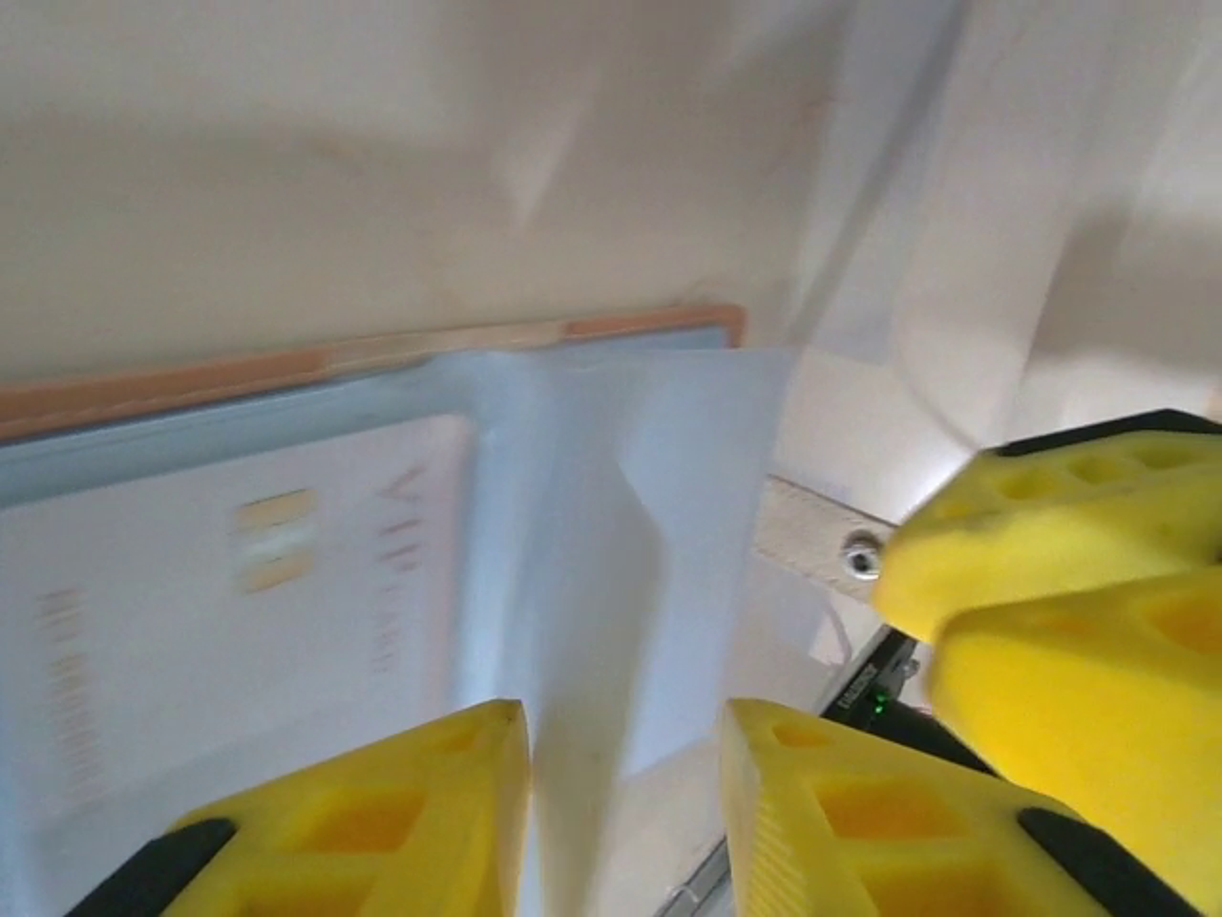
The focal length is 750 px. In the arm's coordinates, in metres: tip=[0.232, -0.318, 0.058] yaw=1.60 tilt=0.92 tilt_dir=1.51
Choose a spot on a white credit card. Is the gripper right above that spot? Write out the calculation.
White credit card: at (197, 610)
Going straight down, the gripper lands at: (427, 616)
Offset right in the picture ≈ -0.028 m
Offset up in the picture ≈ 0.020 m
Picture right, in the arm's axes = (cos(yaw), sin(yaw)) = (cos(1.60), sin(1.60)) = (-0.029, 1.000)
Picture up, in the arm's axes = (-sin(yaw), cos(yaw)) = (-1.000, -0.029)
Move = offset right × picture right + offset up × picture up = -0.028 × (-0.029, 1.000) + 0.020 × (-1.000, -0.029) = (-0.019, -0.029) m
Goal = tip + move = (0.232, -0.318) + (-0.019, -0.029) = (0.213, -0.347) m
Distance to move = √((-0.019)² + (-0.029)²) = 0.035 m
Lined up (within 0.02 m)? 0.035 ≥ 0.02, so no
